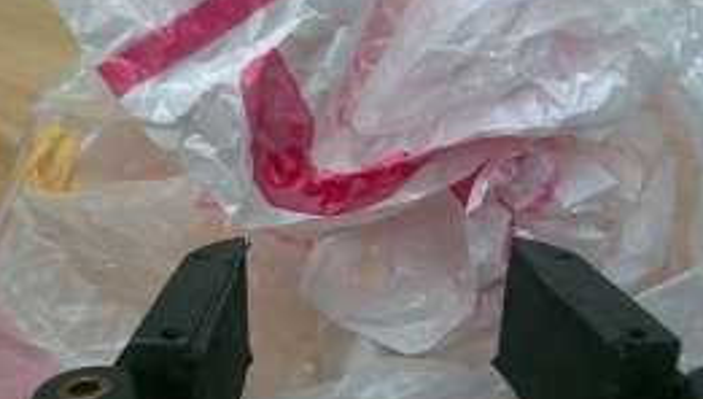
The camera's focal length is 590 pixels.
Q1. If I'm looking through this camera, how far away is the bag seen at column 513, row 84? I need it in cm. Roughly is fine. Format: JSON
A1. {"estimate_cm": 11}

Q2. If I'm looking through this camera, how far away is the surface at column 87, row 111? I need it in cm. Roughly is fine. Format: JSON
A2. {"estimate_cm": 16}

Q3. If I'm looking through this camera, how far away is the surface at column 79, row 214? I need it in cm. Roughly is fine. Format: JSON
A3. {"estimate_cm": 15}

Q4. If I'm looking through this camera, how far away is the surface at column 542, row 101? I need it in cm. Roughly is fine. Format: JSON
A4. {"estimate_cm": 11}

